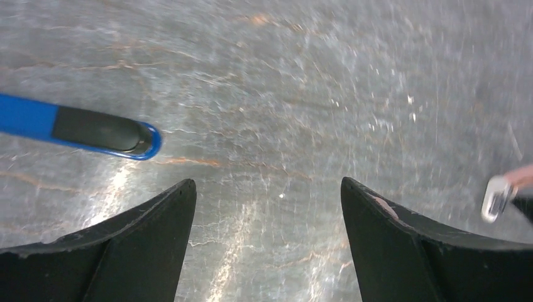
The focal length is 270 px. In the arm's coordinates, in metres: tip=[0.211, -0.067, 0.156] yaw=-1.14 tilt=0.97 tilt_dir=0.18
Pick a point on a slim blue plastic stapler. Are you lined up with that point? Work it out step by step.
Slim blue plastic stapler: at (95, 129)
Spot straight below the gripper: (221, 176)
Offset right in the picture: about -0.104 m
Offset up in the picture: about 0.039 m
Picture right, in the arm's axes = (cos(yaw), sin(yaw)) = (cos(-1.14), sin(-1.14)) = (0.418, -0.909)
Picture up, in the arm's axes = (-sin(yaw), cos(yaw)) = (0.909, 0.418)
Move = offset right * picture right + offset up * picture up = -0.104 * (0.418, -0.909) + 0.039 * (0.909, 0.418) = (-0.008, 0.111) m
New position = tip + move = (0.211, -0.067) + (-0.008, 0.111) = (0.203, 0.044) m
Length of the move = sqrt((-0.008)^2 + 0.111^2) = 0.111 m
Lined up (within 0.02 m)? 0.111 >= 0.02, so no
